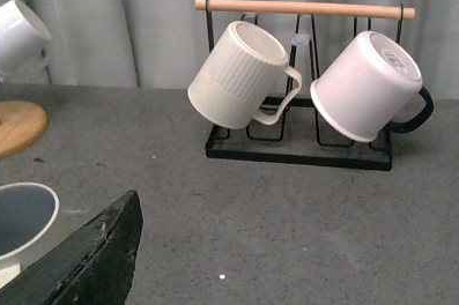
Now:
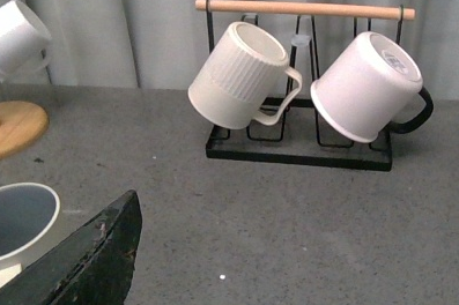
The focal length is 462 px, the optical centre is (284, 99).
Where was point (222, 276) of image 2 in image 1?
[222, 276]
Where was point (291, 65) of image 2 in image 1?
[291, 64]
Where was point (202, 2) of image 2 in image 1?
[202, 2]
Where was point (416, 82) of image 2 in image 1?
[416, 81]
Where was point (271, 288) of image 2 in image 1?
[270, 288]
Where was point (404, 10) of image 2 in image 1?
[404, 10]
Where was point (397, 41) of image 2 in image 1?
[397, 40]
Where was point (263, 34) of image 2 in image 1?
[262, 33]
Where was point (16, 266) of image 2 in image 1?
[15, 266]
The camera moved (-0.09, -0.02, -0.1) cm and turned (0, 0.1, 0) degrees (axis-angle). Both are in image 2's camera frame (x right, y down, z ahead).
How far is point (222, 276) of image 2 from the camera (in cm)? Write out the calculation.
Match in image 1: (222, 276)
Lens distortion: small
Without the rotation = (222, 276) rotated by (0, -0.1, 0) degrees = (221, 276)
Disparity in x = 221 - 222 = -1 px, too small to triangulate
Depth by eye ≈ 41.5 cm
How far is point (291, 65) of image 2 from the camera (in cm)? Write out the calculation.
Match in image 1: (291, 64)
Lens distortion: small
Without the rotation = (291, 64) rotated by (0, -0.1, 0) degrees = (290, 64)
Disparity in x = 290 - 291 = -1 px, too small to triangulate
Depth by eye ≈ 52.6 cm
